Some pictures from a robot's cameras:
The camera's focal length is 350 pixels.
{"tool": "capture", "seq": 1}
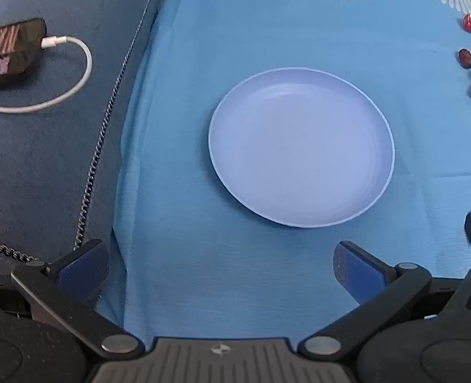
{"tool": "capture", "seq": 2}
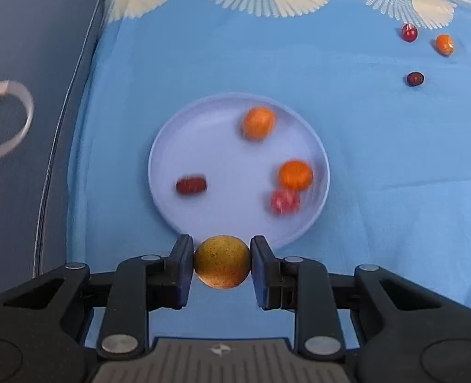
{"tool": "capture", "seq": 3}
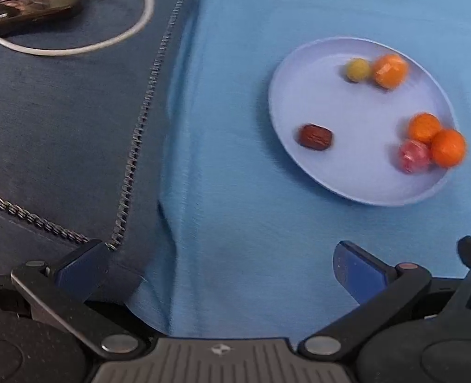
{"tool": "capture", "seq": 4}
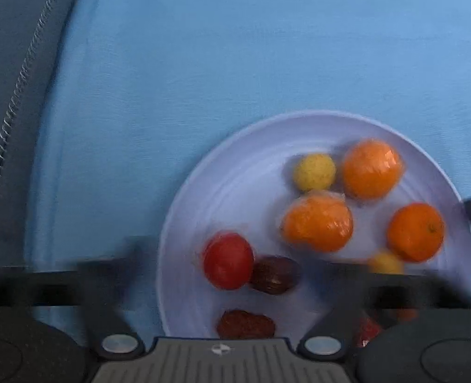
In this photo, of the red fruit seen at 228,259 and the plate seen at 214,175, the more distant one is the plate.
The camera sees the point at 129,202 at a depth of 218 millimeters.
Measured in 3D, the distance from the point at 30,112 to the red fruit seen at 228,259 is 188 millimeters.
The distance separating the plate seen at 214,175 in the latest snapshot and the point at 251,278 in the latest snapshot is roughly 64 millimeters.
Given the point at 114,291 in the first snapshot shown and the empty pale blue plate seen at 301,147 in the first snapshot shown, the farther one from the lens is the empty pale blue plate seen at 301,147 in the first snapshot shown.
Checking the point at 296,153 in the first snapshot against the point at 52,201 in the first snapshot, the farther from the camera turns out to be the point at 296,153 in the first snapshot.
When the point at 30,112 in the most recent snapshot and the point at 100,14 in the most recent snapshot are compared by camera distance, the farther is the point at 100,14 in the most recent snapshot.
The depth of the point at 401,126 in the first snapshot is 380 millimeters.
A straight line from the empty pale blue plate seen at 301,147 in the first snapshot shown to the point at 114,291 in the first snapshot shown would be 242 millimeters long.
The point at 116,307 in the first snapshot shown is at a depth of 293 millimeters.
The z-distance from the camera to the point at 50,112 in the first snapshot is 256 millimeters.
